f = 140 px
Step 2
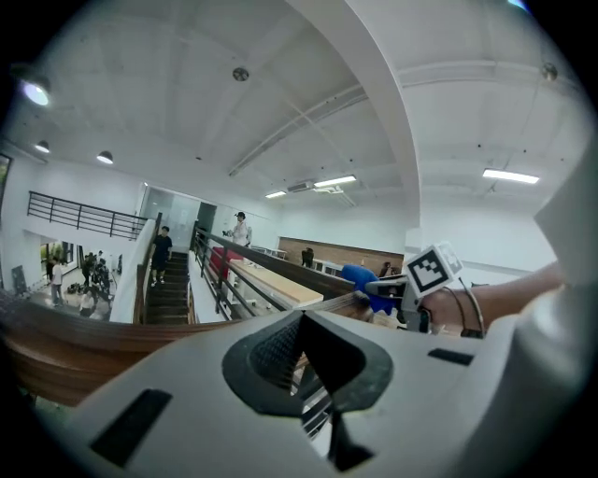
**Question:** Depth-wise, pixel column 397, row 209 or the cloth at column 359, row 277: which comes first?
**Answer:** Closer: the cloth at column 359, row 277

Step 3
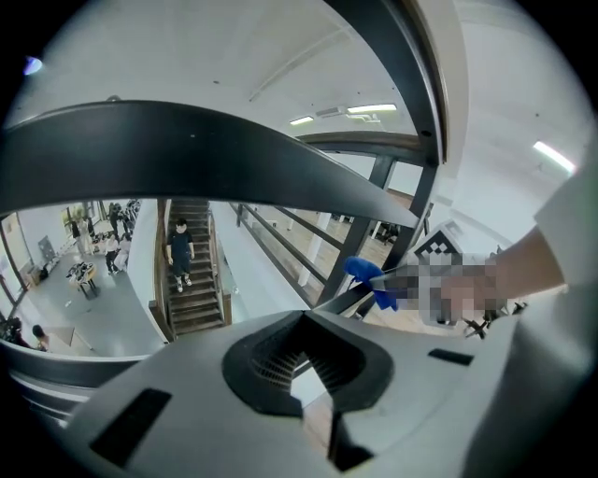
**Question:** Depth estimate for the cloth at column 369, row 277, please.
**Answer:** Close to 0.29 metres.

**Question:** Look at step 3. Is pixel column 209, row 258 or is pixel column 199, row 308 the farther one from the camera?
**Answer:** I'd go with pixel column 209, row 258.

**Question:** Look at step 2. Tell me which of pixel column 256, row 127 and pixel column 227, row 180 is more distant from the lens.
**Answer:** Pixel column 227, row 180 is the farther one.

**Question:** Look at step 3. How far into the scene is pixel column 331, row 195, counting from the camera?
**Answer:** Maybe 0.16 metres.

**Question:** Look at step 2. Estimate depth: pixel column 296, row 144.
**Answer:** It's about 3.00 metres away.

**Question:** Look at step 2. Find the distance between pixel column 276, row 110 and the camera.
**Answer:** Pixel column 276, row 110 sits about 2.14 metres away.

